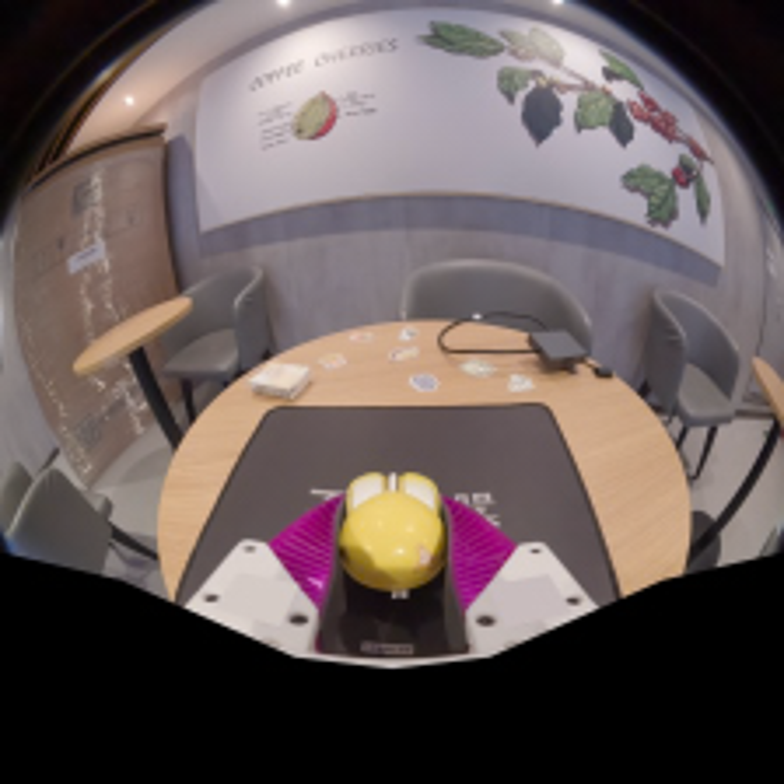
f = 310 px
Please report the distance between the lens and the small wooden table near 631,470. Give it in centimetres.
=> Close to 21.2 cm.
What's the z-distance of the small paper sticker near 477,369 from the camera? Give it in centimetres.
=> 37.5 cm or so.
